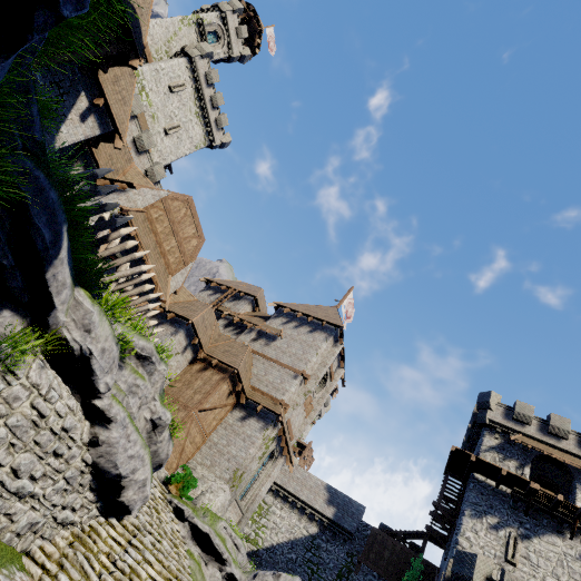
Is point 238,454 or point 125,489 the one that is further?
point 238,454

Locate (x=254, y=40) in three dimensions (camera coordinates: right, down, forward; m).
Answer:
(-5.40, -37.17, 52.01)

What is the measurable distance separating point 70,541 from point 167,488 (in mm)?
9767

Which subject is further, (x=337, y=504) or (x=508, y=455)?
(x=337, y=504)

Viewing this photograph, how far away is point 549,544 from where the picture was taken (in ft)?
79.4

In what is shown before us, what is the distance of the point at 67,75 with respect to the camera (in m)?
13.7

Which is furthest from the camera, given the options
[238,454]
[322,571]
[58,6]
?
[322,571]

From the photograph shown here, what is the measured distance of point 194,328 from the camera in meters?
23.0

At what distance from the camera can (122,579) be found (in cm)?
969

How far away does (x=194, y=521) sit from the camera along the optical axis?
1792 cm

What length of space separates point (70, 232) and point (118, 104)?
11193mm

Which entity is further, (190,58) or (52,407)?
(190,58)

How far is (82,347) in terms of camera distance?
8223 millimetres

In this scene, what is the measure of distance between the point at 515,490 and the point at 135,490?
1083 inches

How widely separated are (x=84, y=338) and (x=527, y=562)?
30234mm

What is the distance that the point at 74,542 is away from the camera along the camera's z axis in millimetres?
9873

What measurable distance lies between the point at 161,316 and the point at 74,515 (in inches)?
593

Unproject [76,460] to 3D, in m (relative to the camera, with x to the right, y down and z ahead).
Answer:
(-5.47, 4.32, 9.15)

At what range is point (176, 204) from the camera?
65.0 ft

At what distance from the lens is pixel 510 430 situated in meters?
30.0

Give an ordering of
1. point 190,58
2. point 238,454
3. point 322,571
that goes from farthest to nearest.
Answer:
point 190,58
point 322,571
point 238,454

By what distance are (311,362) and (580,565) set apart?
21.1m

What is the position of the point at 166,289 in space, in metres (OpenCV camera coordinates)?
(-7.06, -0.04, 20.21)
